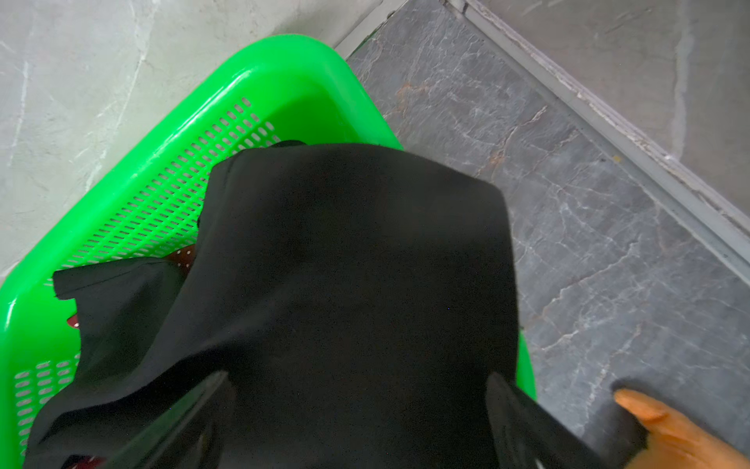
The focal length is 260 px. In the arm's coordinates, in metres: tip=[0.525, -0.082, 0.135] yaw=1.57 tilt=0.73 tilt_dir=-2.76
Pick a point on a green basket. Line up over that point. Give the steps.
Green basket: at (285, 92)
Going straight down, the gripper lands at: (411, 336)
Offset right in the picture ~ -0.069 m
Offset up in the picture ~ 0.157 m
Picture right, in the arm's axes = (cos(yaw), sin(yaw)) = (cos(1.57), sin(1.57)) = (0.001, 1.000)
Picture up, in the arm's axes = (-sin(yaw), cos(yaw)) = (-1.000, 0.001)
Move = offset right * picture right + offset up * picture up = -0.069 * (0.001, 1.000) + 0.157 * (-1.000, 0.001) = (-0.157, -0.069) m
Target = tip + move = (0.525, -0.082) + (-0.157, -0.069) = (0.368, -0.151) m
Distance to move = sqrt((-0.157)**2 + (-0.069)**2) = 0.171 m
Lined up before the move (within 0.02 m)? 0.171 >= 0.02, so no
